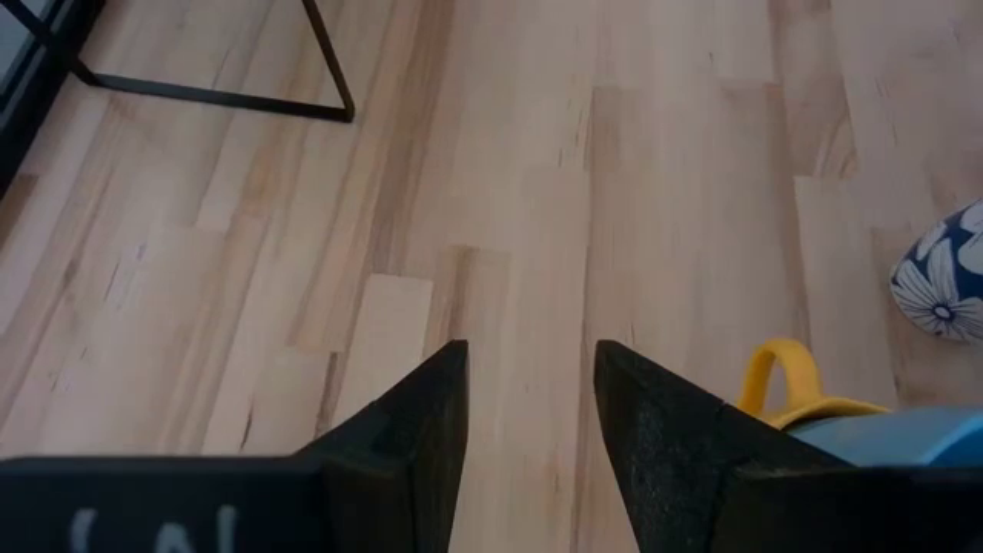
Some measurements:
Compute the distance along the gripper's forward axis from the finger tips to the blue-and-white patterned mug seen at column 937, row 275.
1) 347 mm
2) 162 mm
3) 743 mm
2

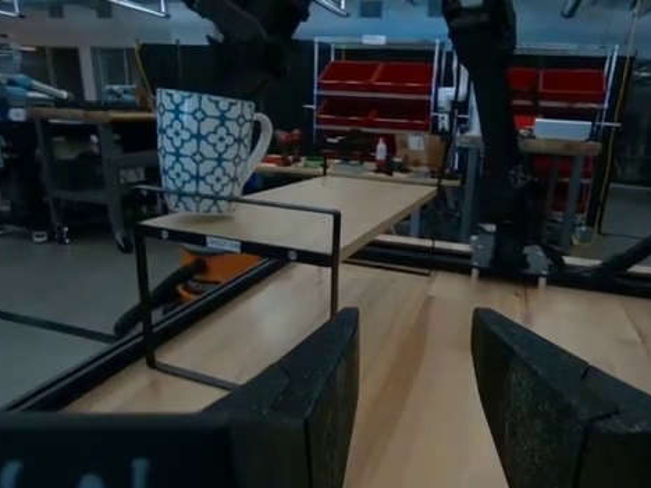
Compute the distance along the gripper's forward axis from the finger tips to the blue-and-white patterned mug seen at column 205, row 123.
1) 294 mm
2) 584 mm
1

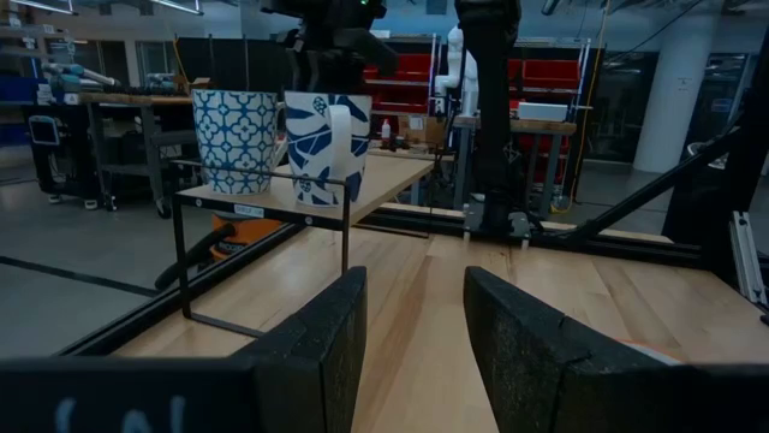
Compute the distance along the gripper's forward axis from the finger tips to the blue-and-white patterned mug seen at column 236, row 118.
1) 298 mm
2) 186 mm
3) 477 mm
1

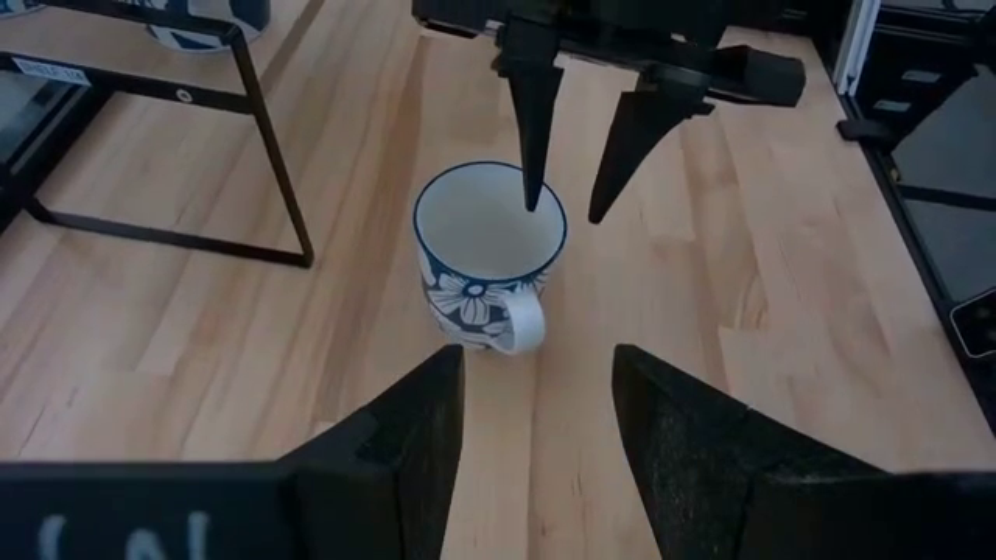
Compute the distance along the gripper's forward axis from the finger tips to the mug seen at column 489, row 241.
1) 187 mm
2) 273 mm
1

